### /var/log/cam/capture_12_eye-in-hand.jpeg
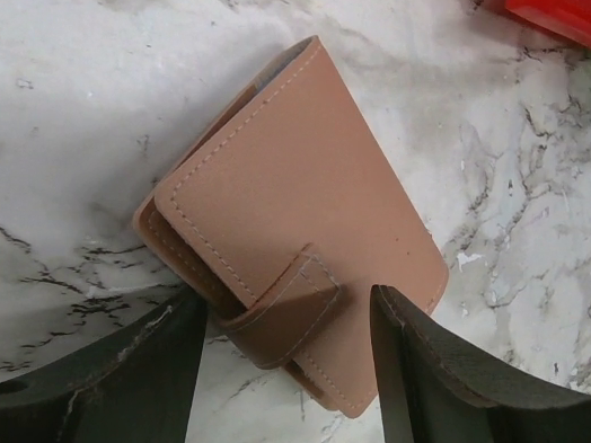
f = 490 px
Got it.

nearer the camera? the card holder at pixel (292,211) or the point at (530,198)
the card holder at pixel (292,211)

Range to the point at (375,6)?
17.3 cm

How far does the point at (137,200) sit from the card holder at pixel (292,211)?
4.4 cm

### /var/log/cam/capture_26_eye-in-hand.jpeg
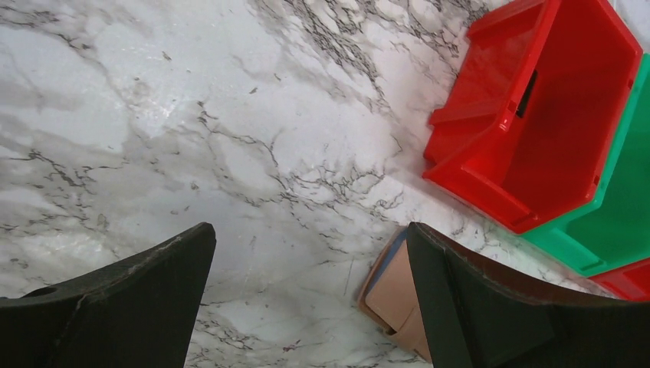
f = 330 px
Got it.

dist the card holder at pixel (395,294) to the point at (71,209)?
23.1 cm

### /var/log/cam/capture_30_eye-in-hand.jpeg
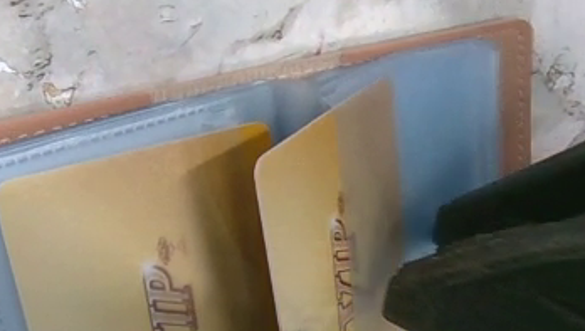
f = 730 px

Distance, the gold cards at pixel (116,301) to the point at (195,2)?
5.9 cm

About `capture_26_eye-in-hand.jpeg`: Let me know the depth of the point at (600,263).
32.8 cm

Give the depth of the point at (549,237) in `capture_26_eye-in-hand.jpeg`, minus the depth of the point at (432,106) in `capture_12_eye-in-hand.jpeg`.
10.1 cm

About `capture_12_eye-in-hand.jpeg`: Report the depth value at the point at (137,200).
13.9 cm

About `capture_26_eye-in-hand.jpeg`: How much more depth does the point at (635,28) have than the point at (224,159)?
18.7 cm

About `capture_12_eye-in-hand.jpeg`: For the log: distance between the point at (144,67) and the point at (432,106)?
11.5 cm

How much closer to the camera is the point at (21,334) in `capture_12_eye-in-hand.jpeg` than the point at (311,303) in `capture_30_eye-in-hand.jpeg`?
2.0 cm

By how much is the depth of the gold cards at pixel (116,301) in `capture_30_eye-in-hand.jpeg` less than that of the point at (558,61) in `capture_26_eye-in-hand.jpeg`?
16.8 cm

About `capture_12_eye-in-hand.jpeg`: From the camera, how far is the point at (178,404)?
11.5 cm

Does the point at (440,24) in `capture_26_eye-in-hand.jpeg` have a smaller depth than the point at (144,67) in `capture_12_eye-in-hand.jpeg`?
no

